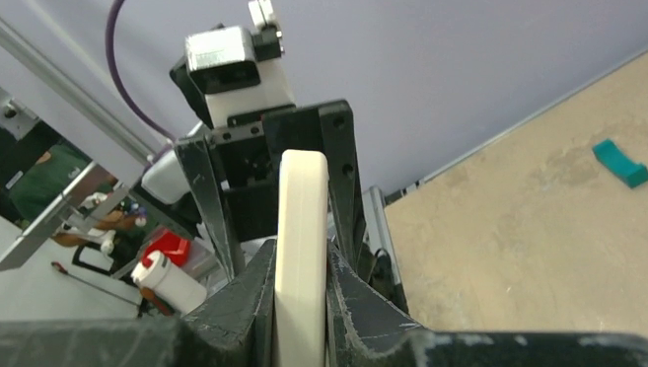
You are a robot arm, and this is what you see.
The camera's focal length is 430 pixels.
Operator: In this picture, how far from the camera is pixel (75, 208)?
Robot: The camera is 114.0 cm from pixel (75, 208).
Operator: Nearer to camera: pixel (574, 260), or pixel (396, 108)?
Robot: It's pixel (574, 260).
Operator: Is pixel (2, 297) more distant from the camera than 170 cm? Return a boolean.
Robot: true
